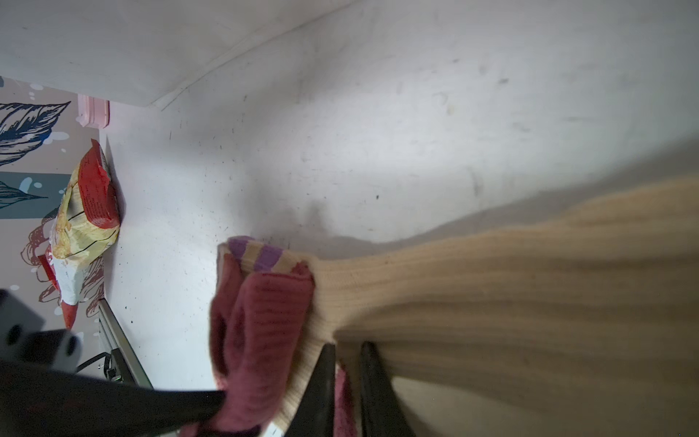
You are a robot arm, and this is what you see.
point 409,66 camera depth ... 0.08m
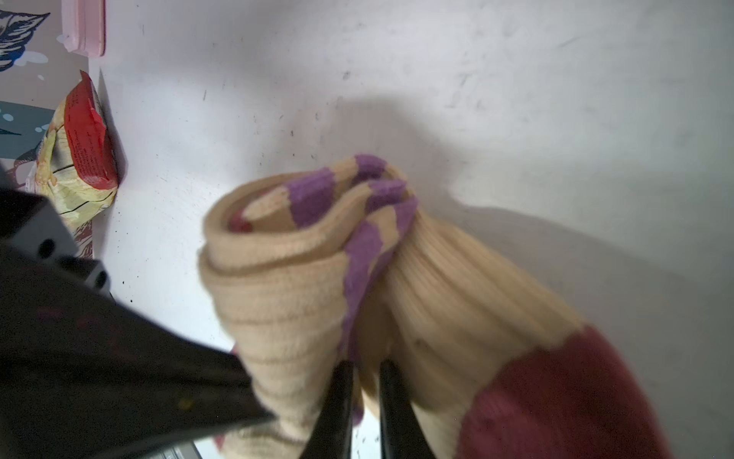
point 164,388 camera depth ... 0.06m
